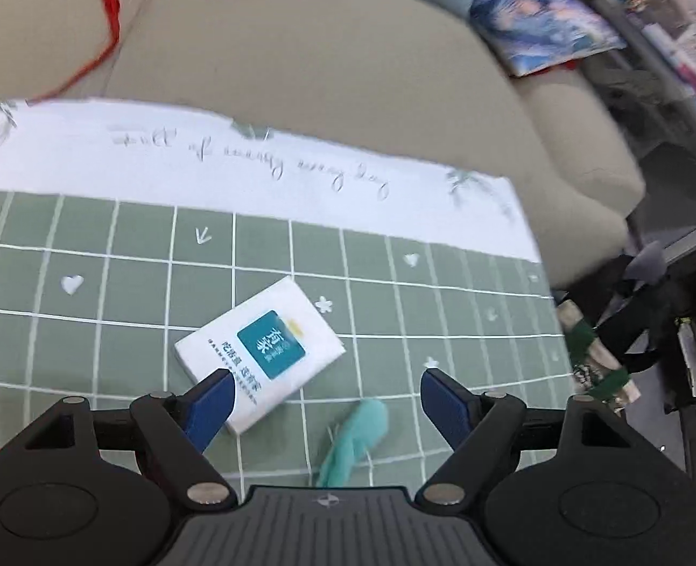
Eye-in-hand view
1. If I'm looking through this camera, how far away is the beige sofa seen at column 271, row 40 in inches? Leave out the unit.
16.2
2. Estimate depth: point column 527, row 416. [inches] Leave out the unit.
3.7
3. In terms of distance to the camera, which is greater: point column 573, row 321 or point column 234, row 341?
point column 573, row 321
4. Estimate the distance between the camera and point column 659, row 388. [inches] Leave out the unit.
52.2
5. How far back from the lens is point column 497, row 147 in inches? Leave out the unit.
21.8
6. Give an estimate of the distance between the beige sofa seen at column 271, row 40 and point column 440, row 557. [inches] Leave out the unit.
19.8
